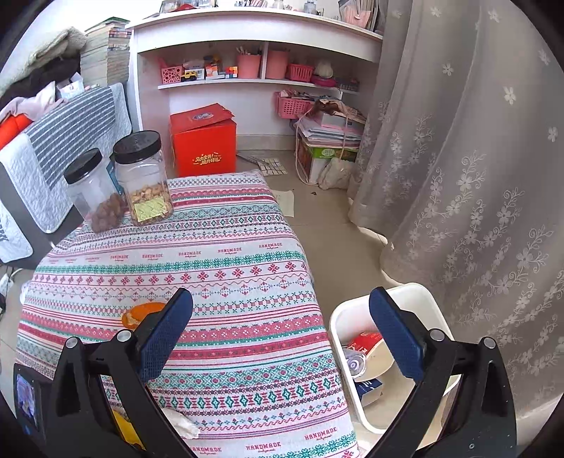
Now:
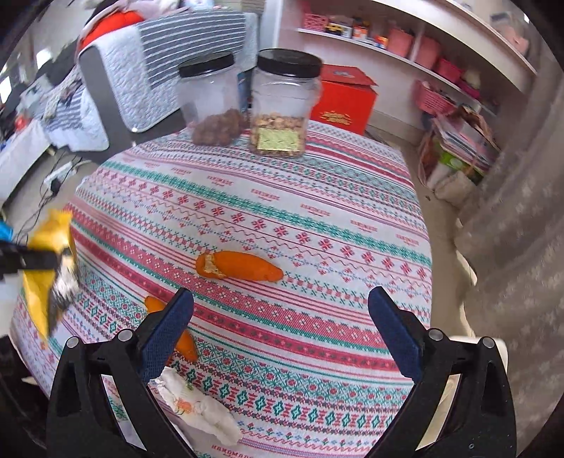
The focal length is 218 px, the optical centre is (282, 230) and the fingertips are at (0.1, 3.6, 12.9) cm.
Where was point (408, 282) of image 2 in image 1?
[278, 277]
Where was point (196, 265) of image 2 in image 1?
[122, 323]
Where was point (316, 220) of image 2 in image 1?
[191, 261]
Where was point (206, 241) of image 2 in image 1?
[124, 304]
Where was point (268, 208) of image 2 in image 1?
[157, 265]
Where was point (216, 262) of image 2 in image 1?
[134, 316]
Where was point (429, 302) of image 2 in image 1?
[307, 285]
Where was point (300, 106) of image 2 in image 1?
[157, 177]
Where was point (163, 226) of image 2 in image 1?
[94, 304]
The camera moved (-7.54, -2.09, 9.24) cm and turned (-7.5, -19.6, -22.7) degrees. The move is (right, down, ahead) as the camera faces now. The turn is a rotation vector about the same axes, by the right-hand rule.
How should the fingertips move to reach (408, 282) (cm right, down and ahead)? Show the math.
Same point in image 1: (278, 277)
Lens distortion: too large to triangulate
Estimated depth ≈ 24.3 cm
Right of the camera ≈ 16.4 cm
Down from the camera ≈ 6.7 cm
From the fingertips = (right, down, depth) − fingertips = (16.4, 6.7, 24.3) − (0.1, 3.6, 12.9) = (16.3, 3.1, 11.4) cm
Would closing now pinch that exact spot? no
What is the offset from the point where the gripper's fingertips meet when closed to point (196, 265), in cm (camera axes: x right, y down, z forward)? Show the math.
Same point in image 1: (122, 323)
Lens distortion: too large to triangulate
Estimated depth ≈ 22.0 cm
Right of the camera ≈ -9.3 cm
Down from the camera ≈ 3.8 cm
From the fingertips = (right, down, depth) − fingertips = (-9.3, 3.8, 22.0) − (0.1, 3.6, 12.9) = (-9.4, 0.2, 9.1) cm
Would closing now pinch that exact spot? no
